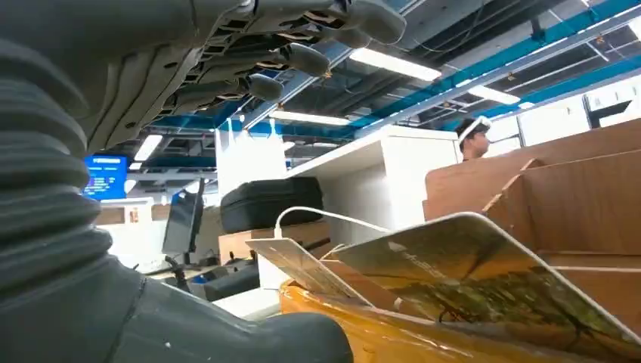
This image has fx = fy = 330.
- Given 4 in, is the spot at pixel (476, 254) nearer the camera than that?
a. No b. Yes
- b
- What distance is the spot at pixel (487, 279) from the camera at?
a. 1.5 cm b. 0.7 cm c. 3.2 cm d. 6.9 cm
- d
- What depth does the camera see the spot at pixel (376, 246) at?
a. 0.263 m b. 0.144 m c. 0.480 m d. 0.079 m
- d
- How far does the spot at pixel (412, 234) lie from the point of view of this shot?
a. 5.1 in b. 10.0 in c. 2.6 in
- c
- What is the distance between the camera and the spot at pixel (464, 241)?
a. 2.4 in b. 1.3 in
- a
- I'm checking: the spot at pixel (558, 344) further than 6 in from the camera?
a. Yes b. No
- b
